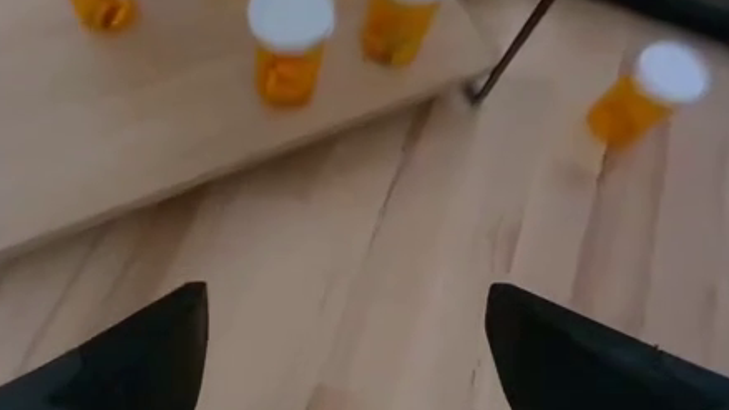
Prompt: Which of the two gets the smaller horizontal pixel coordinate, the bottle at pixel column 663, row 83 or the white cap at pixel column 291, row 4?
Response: The white cap

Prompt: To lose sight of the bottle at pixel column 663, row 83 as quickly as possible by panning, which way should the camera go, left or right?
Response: Left

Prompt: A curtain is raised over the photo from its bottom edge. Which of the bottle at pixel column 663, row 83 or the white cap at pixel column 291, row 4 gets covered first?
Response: The bottle

